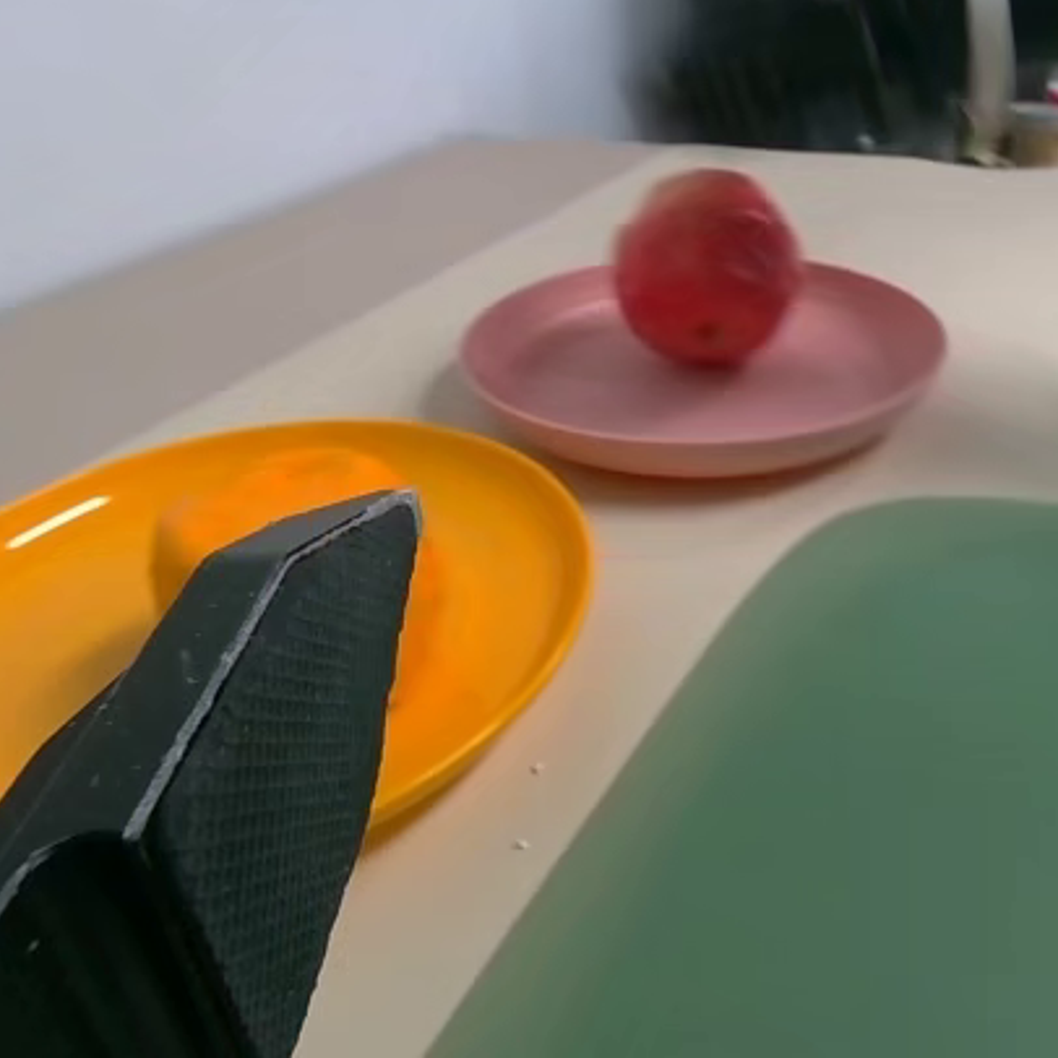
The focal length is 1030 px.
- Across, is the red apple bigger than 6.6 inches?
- no
